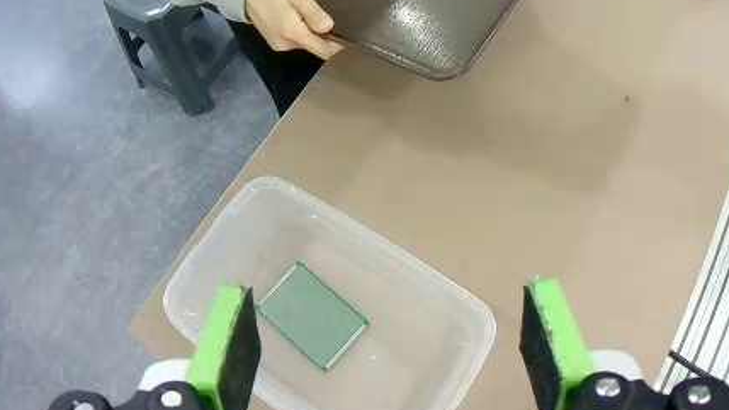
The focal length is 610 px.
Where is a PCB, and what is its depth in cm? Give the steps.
Location: (313, 315)
Opposite edges: (289, 341), (335, 290)
Span in pixels = √((335 - 289)² + (341 - 290)²) = 69 px
Physical span ≈ 8.3 cm
Distance = focal length · physical span / span in pixels = 610 · 8.3 / 69 = 73.4 cm
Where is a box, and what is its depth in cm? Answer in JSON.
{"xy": [432, 373], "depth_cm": 66.6}
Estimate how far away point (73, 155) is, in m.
1.842
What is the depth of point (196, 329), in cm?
62.0
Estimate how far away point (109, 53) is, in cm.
204.1
